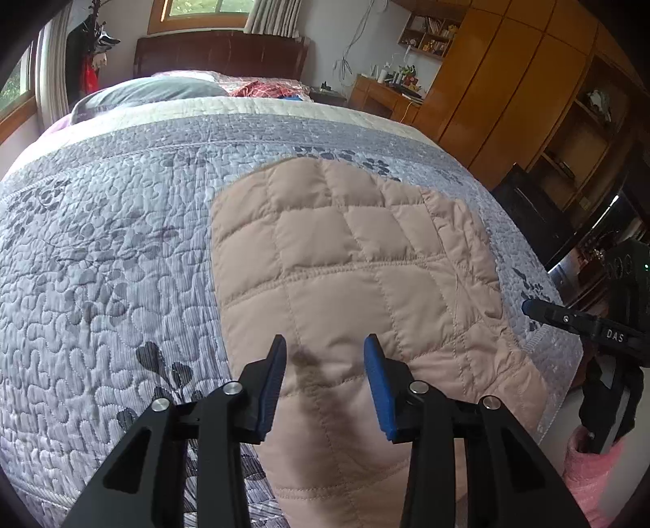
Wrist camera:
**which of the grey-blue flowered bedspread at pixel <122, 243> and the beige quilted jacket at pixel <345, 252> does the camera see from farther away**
The grey-blue flowered bedspread

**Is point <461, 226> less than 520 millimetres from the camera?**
Yes

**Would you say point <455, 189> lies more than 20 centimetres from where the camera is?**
Yes

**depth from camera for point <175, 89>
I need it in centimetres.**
~61.0 centimetres

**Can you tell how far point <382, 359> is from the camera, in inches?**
~3.9 inches

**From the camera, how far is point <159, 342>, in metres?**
~0.166 metres

